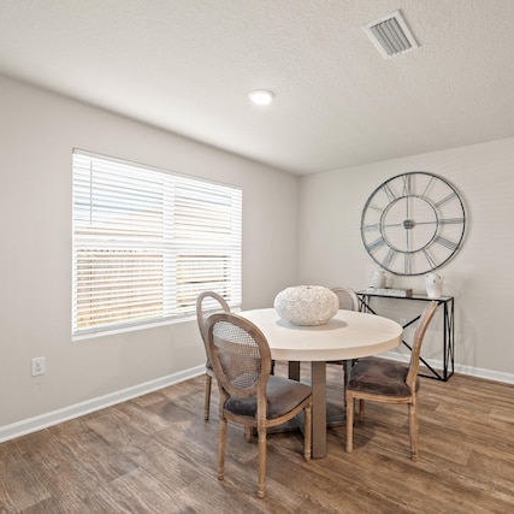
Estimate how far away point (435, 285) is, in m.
3.355
